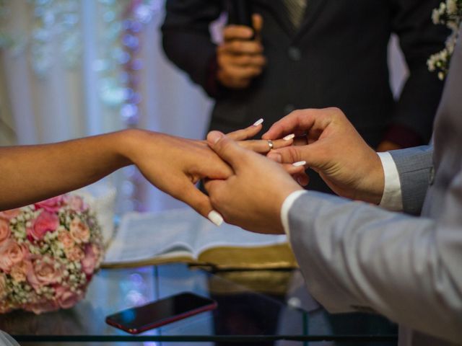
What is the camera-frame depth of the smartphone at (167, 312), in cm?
144.1
